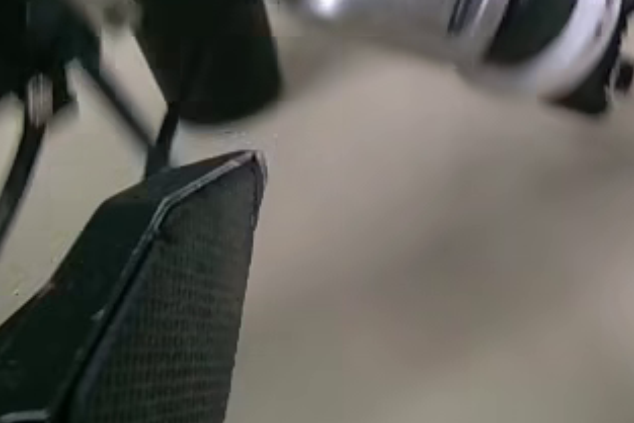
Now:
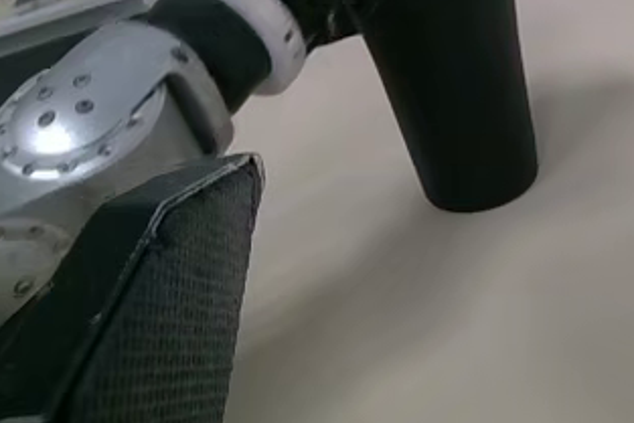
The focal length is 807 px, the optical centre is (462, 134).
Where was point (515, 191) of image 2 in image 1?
[257, 112]
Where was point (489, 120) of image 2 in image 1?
[224, 42]
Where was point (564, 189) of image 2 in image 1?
[304, 109]
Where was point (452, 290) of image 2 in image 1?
hidden
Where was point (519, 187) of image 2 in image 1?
[260, 108]
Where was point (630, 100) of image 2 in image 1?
hidden
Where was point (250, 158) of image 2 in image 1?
on the gripper
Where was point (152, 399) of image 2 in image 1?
on the gripper
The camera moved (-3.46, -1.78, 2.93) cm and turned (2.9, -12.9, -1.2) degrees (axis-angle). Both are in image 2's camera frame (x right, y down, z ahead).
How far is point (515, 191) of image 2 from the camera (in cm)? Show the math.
In image 1: (257, 112)
Lens distortion: small
With the camera's turn undone = (257, 112) rotated by (-2.9, 12.9, 1.2) degrees = (443, 151)
Parallax in x = 443 − 515 = -72 px
Pixels from centre = 443 − 462 = -19 px
Depth = (focal length × move right − pixels from centre × move ahead) / parallax = (807 × (-3.46) − (-19) × 2.93) / (-72) = (-2792.22 − (-55.67)) / (-72) = -2736.55 / (-72) = 38.0 cm
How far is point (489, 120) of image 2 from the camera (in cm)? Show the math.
In image 1: (224, 42)
Lens distortion: small
With the camera's turn undone = (224, 42) rotated by (-2.9, 12.9, 1.2) degrees = (414, 83)
Parallax in x = 414 − 489 = -75 px
Pixels from centre = 414 − 462 = -48 px
Depth = (focal length × move right − pixels from centre × move ahead) / parallax = (807 × (-3.46) − (-48) × 2.93) / (-75) = (-2792.22 − (-140.64)) / (-75) = -2651.58 / (-75) = 35.4 cm
